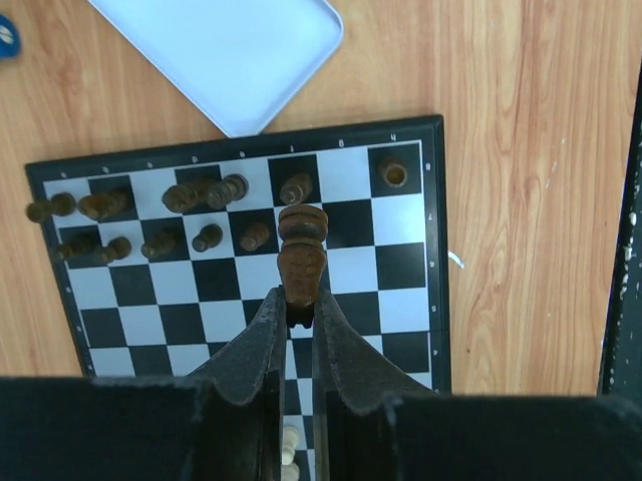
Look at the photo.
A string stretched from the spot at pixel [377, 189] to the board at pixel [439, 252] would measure 5.8 cm.
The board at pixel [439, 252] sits 28.4 cm from the camera.
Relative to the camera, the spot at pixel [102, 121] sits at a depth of 29.4 cm.
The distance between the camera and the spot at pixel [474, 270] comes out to 30.2 cm.
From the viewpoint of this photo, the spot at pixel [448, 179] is 28.7 cm away.
